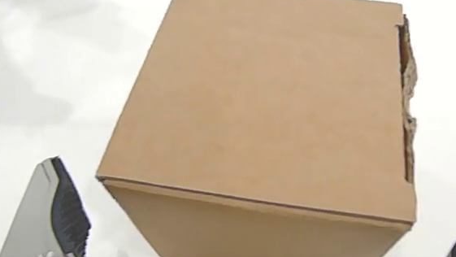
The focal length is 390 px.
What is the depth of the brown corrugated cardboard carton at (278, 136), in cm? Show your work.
Real span ≈ 6.9 cm
Edges: (119, 117), (412, 152)
Span in pixels = √((412 - 119)² + (152 - 117)²) = 295 px
Distance from the camera = focal length · real span / span in pixels = 390 · 6.9 / 295 = 9.1 cm
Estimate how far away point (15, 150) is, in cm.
19.5
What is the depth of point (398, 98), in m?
0.10
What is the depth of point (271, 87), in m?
0.10
